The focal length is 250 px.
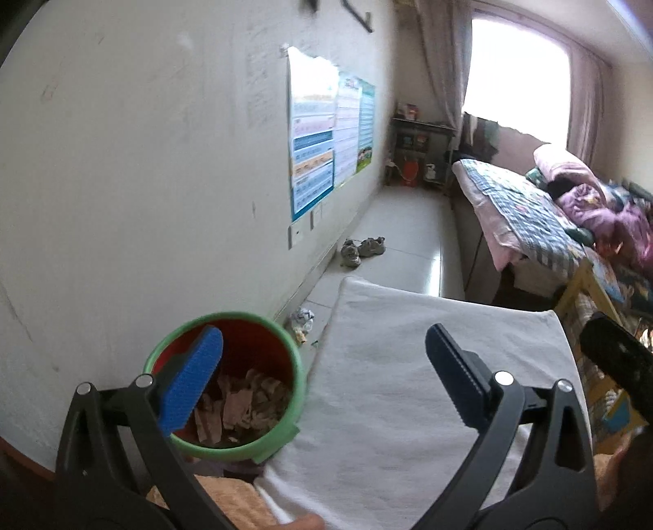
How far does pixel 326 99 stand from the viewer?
33.35 inches

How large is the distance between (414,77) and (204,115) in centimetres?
271.9

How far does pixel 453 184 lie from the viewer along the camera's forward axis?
7.337 ft

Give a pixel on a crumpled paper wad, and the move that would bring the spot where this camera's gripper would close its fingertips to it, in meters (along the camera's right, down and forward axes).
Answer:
(302, 319), offset (-0.090, 0.213, 0.840)

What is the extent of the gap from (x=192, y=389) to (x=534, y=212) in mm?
1334

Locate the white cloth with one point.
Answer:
(408, 367)

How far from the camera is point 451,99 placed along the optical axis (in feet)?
6.77

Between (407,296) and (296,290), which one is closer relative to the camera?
(407,296)

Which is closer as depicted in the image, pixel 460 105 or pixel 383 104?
pixel 383 104

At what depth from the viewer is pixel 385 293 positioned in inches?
18.97

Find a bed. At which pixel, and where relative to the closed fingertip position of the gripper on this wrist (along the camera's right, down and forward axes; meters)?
(531,212), offset (0.944, -0.237, 0.726)

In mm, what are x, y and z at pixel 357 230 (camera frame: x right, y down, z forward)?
(210, -168, 1634)

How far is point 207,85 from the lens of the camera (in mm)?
365

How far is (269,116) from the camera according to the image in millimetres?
576

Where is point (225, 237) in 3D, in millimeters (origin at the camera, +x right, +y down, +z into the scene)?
(-234, -45, 558)

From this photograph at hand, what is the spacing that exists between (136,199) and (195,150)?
0.15 metres

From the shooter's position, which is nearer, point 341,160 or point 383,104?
point 341,160

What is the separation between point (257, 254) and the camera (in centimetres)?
70.5

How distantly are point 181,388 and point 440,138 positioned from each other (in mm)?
2945

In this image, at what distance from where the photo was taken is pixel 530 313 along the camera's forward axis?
0.41 metres
